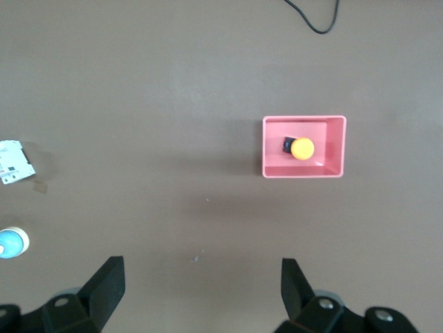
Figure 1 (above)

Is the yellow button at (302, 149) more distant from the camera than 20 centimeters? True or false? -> True
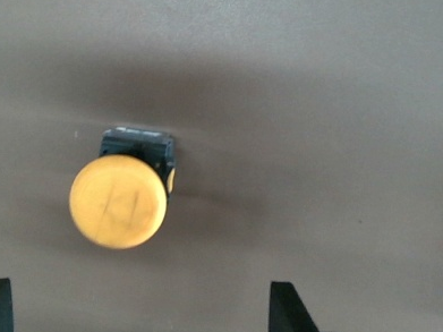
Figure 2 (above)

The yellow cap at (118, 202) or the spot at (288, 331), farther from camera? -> yellow cap at (118, 202)
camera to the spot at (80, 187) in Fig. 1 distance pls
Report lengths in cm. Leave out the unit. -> 55.7
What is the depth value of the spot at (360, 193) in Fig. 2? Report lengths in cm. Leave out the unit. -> 26.1
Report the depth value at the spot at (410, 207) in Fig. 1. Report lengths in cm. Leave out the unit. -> 55.7
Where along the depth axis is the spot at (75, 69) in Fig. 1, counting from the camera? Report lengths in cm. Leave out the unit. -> 51.8
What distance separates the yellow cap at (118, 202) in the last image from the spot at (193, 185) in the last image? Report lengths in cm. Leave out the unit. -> 8.5
